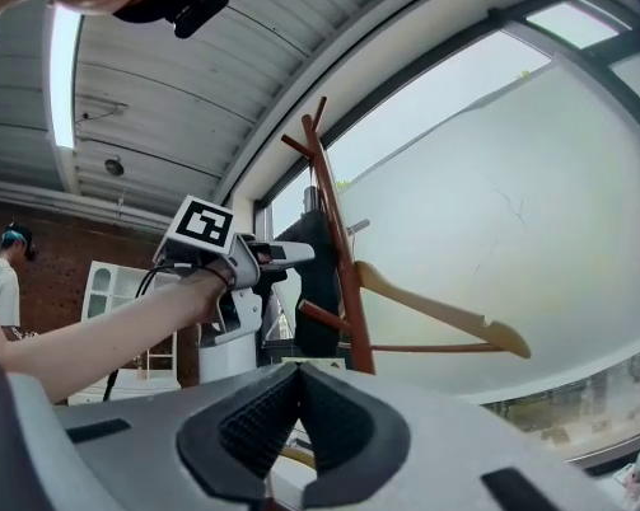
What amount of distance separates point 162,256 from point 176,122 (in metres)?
1.845

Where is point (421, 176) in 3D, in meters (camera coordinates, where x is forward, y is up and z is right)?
(0.856, 0.385, 0.493)

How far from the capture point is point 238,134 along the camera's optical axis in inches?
58.15

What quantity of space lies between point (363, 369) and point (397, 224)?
79.8 centimetres

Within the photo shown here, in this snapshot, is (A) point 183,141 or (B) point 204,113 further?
(A) point 183,141

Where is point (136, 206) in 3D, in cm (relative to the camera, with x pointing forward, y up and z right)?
(182.2, 69.3, -234.3)

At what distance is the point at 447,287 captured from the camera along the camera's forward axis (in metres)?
0.709

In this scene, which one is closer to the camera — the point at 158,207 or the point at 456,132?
the point at 456,132

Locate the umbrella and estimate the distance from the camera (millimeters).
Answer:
(320, 272), 307 millimeters

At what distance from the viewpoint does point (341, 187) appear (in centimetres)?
123.8

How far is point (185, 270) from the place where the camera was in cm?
17.2

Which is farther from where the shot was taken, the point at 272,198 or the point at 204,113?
the point at 272,198

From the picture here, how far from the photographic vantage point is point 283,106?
3.895 feet

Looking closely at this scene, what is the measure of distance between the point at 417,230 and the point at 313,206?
66.3cm

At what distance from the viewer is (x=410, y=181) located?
0.895 meters

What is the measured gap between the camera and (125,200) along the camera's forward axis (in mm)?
1667

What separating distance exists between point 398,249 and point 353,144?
82.8 cm

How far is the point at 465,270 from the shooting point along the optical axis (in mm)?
674
